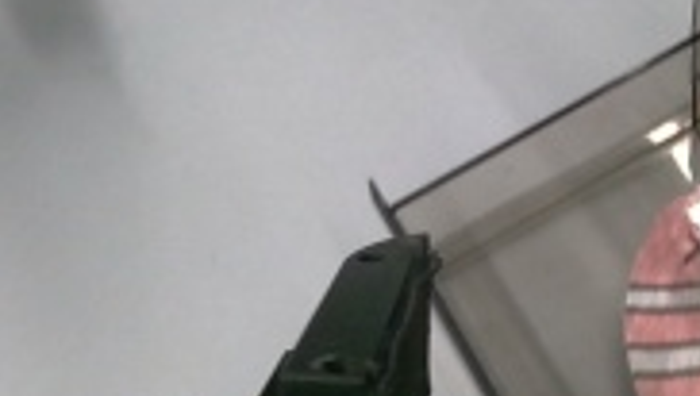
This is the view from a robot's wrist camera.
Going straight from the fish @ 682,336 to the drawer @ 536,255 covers 34 millimetres.
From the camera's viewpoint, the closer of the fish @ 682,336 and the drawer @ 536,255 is the fish.
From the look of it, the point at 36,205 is 212 millimetres from the camera.
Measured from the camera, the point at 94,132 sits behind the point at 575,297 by 63 millimetres.
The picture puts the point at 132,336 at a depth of 184 millimetres.
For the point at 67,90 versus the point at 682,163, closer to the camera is the point at 682,163.
